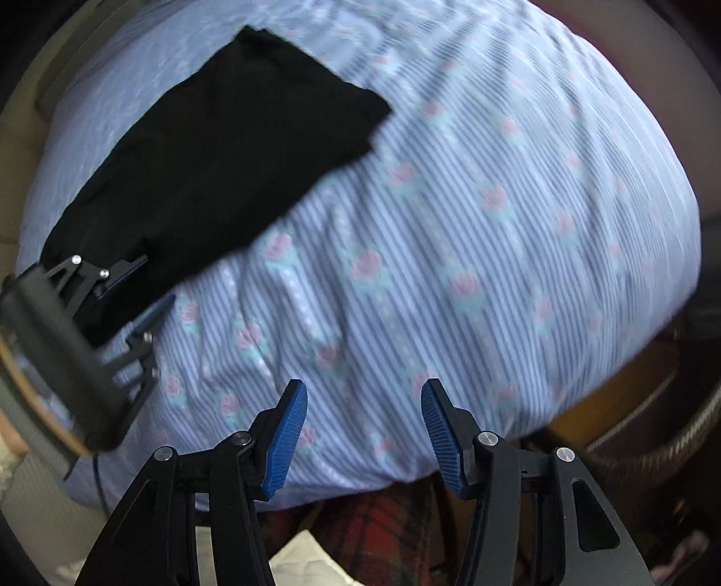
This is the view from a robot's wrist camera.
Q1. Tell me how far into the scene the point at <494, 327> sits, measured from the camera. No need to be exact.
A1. 167 millimeters

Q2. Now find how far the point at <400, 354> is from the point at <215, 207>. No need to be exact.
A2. 170 millimeters

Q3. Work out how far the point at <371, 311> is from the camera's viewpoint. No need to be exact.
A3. 174 millimeters

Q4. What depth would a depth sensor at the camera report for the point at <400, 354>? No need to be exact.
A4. 174 millimeters

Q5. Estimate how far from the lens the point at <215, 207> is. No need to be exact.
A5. 176 millimeters

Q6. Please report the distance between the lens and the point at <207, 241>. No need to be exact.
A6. 175 millimeters

